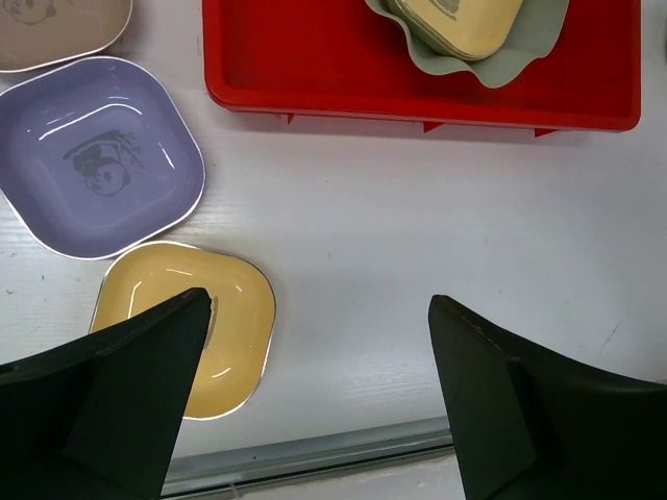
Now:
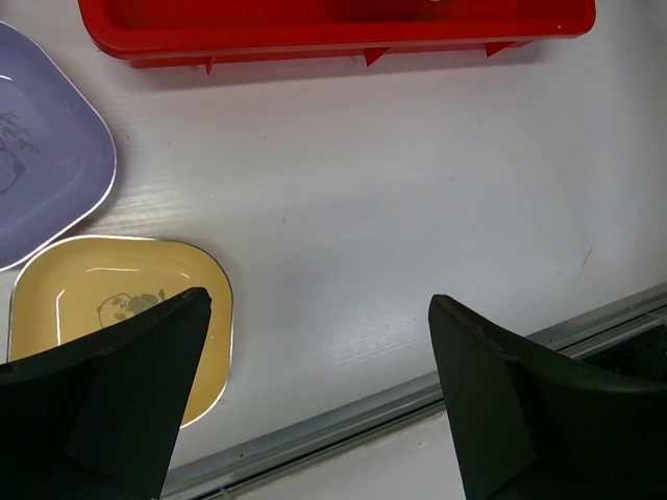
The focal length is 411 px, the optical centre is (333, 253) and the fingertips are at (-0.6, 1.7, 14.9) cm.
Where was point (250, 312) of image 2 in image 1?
[287, 329]
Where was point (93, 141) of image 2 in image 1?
[188, 165]
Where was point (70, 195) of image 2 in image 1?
[161, 206]
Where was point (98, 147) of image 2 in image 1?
[191, 170]
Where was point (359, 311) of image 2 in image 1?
[381, 348]
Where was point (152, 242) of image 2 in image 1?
[217, 255]
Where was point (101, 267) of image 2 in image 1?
[173, 269]
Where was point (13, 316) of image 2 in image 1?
[100, 297]
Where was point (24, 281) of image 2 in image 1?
[114, 271]
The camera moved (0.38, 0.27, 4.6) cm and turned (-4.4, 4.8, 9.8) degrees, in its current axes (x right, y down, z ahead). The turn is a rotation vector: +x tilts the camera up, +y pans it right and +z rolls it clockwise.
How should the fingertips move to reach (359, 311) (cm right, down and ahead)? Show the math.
Same point in image 1: (381, 348)
Lens distortion: small
Without the rotation = (381, 348) rotated by (4.4, -4.8, -9.8) degrees = (359, 308)
Shift in y = 308 − 311 = -3 px, too small to triangulate
Estimated depth ≈ 39.3 cm
Right of the camera = (x − centre x) × depth / focal length = (359 − 333) × 39.3 / 411 = 2.5 cm
Down from the camera = (y − centre y) × depth / focal length = (311 − 253) × 39.3 / 411 = 5.5 cm
From the fingertips = (right, down, depth) − fingertips = (2.5, 5.5, 39.3) − (-0.6, 1.7, 14.9) = (3.1, 3.8, 24.4) cm
Is that point where the fingertips would close? no
